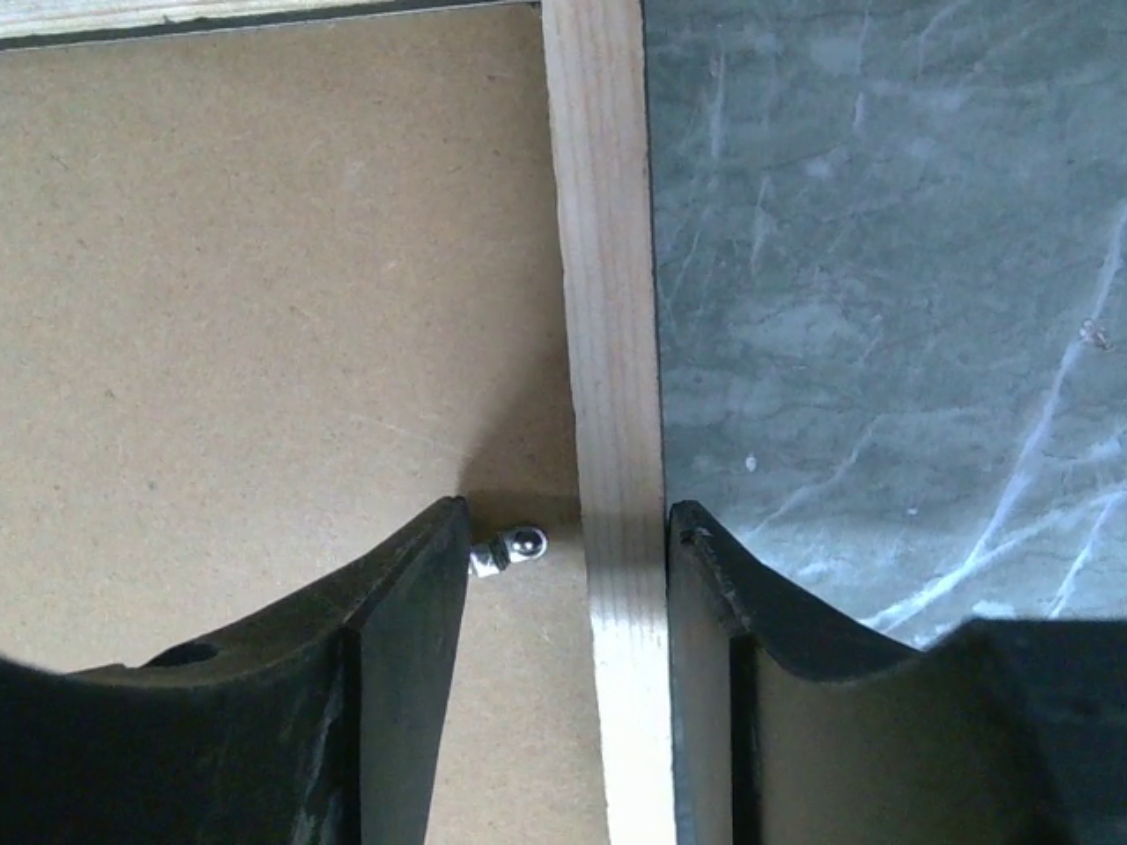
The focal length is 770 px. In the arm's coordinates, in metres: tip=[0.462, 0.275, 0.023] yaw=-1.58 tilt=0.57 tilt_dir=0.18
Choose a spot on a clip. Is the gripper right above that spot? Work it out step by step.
Clip: at (508, 551)
Where the gripper would land: (573, 504)
Offset right in the picture ≈ -0.013 m
Offset up in the picture ≈ -0.009 m
Picture right, in the arm's axes = (cos(yaw), sin(yaw)) = (cos(-1.58), sin(-1.58)) = (-0.009, -1.000)
Picture up, in the arm's axes = (-sin(yaw), cos(yaw)) = (1.000, -0.009)
Move = offset right × picture right + offset up × picture up = -0.013 × (-0.009, -1.000) + (-0.009) × (1.000, -0.009) = (-0.009, 0.013) m
Goal = tip + move = (0.462, 0.275) + (-0.009, 0.013) = (0.453, 0.288) m
Distance to move = √((-0.009)² + 0.013²) = 0.016 m
Lined up (within 0.02 m)? 0.016 < 0.02, so yes
